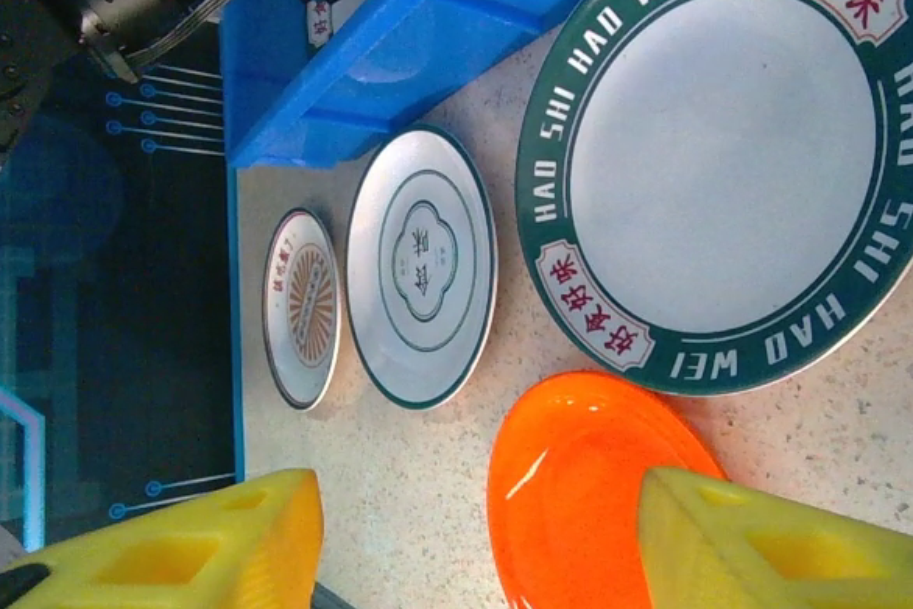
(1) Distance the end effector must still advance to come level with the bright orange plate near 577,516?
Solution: 5.6 in.
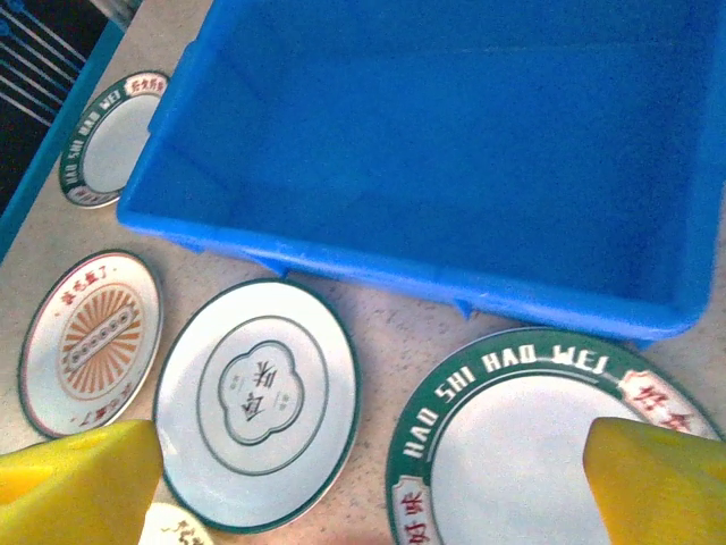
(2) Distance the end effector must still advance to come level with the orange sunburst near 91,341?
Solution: 11.1 in.
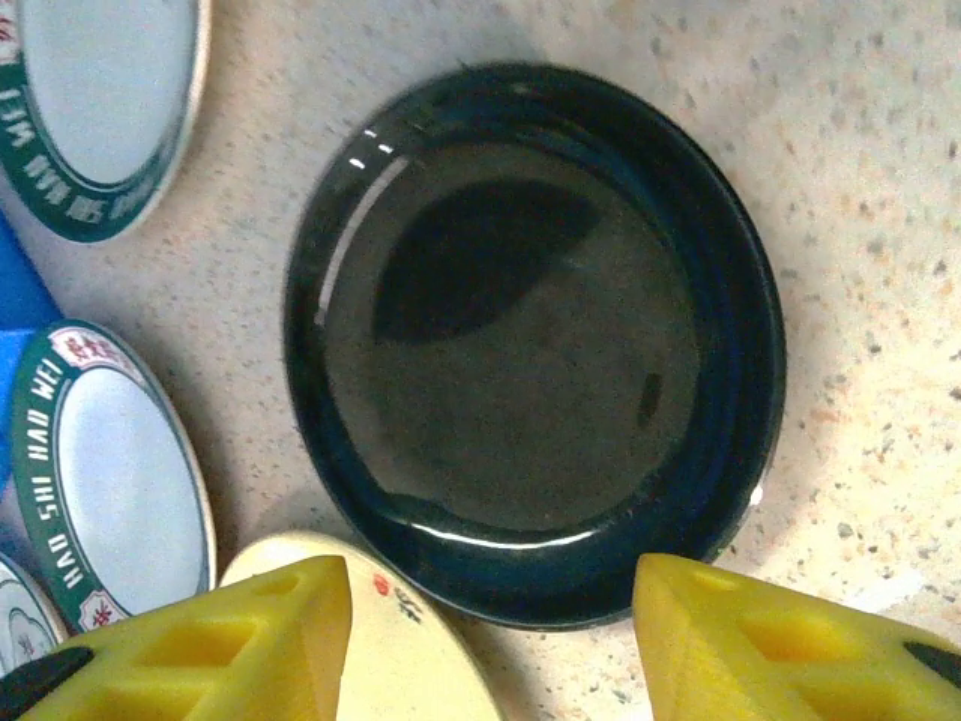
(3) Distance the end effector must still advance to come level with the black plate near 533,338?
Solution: 3.1 in.
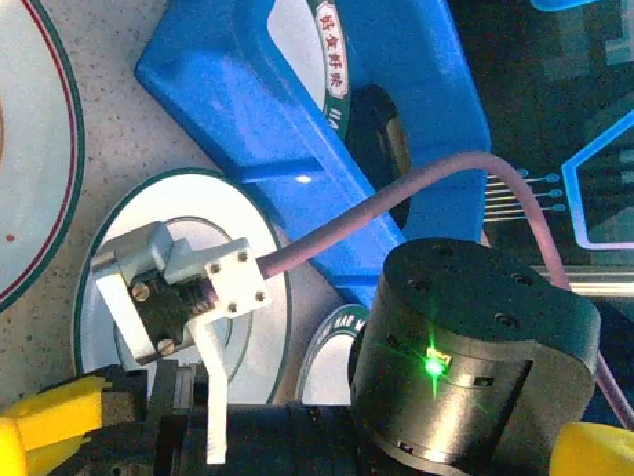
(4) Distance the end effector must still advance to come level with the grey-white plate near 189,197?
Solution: 9.1 in.
